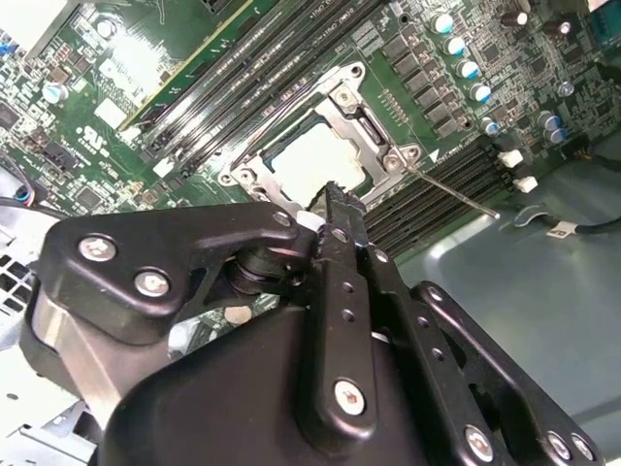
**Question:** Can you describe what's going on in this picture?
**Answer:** A black robotic gripper is held over a green computer circuit board. Its fingertips are close to a bright square in a metal-framed socket, with long dark slots on both sides. Small electronic components cover much of the board, and a plain grey surface shows on the right.

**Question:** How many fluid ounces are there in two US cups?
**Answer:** Two US cups hold 16 US fluid ounces.

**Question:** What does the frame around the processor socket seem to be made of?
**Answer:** It seems to be made of silvery metal.

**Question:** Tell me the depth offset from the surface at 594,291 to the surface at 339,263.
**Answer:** about -6.7cm

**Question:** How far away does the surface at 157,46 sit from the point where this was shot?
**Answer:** about 18.9cm

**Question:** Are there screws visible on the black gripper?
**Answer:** Yes, several silvery screws can be seen on the gripper.

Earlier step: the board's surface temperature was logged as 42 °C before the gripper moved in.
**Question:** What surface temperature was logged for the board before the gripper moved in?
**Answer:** The logged surface temperature was 42 °C.

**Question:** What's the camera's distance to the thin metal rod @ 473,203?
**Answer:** about 23.5cm

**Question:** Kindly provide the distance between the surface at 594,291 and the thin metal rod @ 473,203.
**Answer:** about 8.3cm

